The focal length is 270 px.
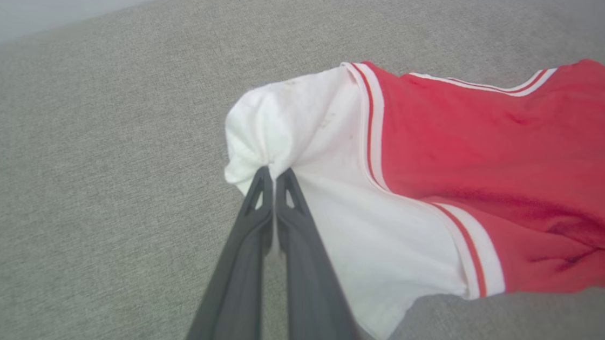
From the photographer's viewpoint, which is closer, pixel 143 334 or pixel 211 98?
pixel 143 334

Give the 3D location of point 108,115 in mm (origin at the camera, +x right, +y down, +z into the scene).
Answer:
(-157, -44, 201)

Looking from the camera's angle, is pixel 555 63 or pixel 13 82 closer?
pixel 13 82

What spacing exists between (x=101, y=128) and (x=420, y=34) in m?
0.303

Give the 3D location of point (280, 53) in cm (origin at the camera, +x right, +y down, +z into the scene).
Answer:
(-2.0, -10.9, 23.8)

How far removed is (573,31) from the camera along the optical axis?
0.948ft

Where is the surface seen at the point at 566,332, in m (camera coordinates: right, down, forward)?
(0.174, 0.107, 0.176)

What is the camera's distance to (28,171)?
0.581 ft

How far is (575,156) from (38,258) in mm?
383

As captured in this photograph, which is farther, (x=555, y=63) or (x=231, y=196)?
(x=555, y=63)

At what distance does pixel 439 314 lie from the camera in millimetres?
169

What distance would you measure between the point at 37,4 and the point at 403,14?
534 millimetres

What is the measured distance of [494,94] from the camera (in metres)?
0.232

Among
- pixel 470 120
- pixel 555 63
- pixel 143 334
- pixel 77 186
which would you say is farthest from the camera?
pixel 555 63

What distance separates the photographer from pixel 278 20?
261 millimetres

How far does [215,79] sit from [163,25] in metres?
0.105

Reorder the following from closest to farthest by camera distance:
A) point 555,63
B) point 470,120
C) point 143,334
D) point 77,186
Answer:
1. point 143,334
2. point 77,186
3. point 470,120
4. point 555,63

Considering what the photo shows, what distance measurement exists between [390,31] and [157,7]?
0.826ft

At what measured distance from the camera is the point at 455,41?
26.0 centimetres

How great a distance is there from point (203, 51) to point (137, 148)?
0.110 m

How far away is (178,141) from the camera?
0.194 m

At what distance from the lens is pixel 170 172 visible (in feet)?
0.602

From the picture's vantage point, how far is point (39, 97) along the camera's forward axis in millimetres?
207
